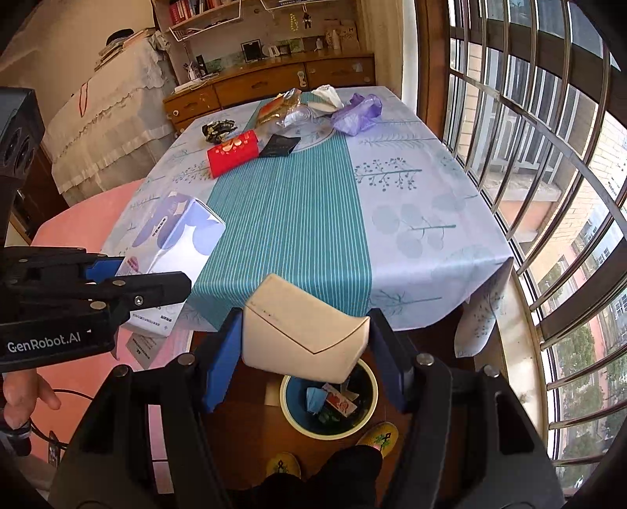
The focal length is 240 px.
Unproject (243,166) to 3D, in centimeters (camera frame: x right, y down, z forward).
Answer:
(-11.4, -14.7, 41.3)

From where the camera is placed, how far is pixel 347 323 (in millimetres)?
103

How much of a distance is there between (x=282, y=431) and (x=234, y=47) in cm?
214.3

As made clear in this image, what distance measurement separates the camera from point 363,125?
0.413 meters

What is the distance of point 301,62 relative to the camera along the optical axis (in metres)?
0.941

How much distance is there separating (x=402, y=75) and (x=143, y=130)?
1.417 meters

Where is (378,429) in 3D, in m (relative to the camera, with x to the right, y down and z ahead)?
(0.235, 0.596, 0.593)

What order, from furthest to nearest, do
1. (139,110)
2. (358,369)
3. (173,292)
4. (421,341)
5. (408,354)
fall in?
(139,110) > (421,341) > (358,369) > (173,292) > (408,354)

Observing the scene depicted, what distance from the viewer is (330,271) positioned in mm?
249

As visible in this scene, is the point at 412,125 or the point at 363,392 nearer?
the point at 412,125

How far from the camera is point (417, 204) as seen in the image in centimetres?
28.8

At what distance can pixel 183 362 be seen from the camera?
73 mm

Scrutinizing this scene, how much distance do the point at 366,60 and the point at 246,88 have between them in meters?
0.639

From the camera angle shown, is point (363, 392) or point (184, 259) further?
point (363, 392)

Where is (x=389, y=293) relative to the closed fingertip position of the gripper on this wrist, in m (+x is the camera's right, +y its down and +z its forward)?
(0.091, 0.015, 0.125)

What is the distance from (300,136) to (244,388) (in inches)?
33.59

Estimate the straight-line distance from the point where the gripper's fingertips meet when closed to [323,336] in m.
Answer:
0.028

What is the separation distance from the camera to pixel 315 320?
0.107m

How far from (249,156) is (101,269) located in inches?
13.45

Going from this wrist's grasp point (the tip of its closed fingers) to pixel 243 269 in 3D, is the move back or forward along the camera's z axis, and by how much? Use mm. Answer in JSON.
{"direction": "forward", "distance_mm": 139}

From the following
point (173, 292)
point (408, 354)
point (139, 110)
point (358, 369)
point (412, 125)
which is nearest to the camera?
point (408, 354)

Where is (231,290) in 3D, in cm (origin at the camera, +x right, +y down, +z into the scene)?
(-8.4, 4.9, 26.0)

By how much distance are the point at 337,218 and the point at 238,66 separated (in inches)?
59.09

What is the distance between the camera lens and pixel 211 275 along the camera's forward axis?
0.270 metres

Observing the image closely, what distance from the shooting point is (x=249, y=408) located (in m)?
0.726

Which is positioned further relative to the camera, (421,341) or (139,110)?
(139,110)

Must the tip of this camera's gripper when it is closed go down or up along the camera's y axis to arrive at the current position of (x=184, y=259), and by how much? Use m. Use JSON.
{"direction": "up", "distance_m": 0.029}
